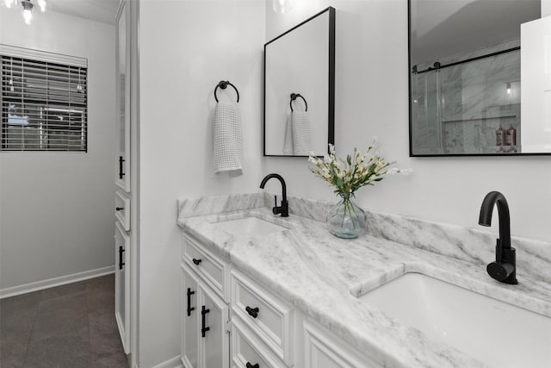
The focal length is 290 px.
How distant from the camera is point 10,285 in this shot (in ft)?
8.54

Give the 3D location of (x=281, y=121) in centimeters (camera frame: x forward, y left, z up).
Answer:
(174, -4, 37)

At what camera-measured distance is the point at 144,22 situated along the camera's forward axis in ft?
4.73

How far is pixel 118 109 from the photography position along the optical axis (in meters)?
2.05

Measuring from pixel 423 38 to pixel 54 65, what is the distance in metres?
3.17

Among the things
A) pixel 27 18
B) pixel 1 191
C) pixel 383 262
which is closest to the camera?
pixel 383 262

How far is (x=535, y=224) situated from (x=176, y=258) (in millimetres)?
1523

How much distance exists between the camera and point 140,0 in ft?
4.67

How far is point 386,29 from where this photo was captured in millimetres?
1209

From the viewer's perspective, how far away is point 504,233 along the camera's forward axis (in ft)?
2.53

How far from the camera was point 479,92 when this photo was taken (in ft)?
3.05

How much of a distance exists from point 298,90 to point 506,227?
3.90 feet

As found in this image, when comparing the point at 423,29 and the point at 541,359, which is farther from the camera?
the point at 423,29

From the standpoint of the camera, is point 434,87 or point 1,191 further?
point 1,191

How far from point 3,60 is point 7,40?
0.57ft

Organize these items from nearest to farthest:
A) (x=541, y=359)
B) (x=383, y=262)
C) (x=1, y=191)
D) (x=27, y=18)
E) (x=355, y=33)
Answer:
(x=541, y=359)
(x=383, y=262)
(x=355, y=33)
(x=27, y=18)
(x=1, y=191)

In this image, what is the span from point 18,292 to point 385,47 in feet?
11.4

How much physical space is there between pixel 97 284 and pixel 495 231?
126 inches

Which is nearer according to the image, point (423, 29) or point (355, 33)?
point (423, 29)

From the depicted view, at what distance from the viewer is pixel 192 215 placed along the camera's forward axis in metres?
1.61

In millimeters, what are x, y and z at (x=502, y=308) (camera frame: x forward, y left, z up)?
(746, -581, -318)

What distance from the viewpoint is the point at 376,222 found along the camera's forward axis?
1.23m

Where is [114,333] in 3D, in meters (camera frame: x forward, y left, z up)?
(2.05, 1.13, -1.06)
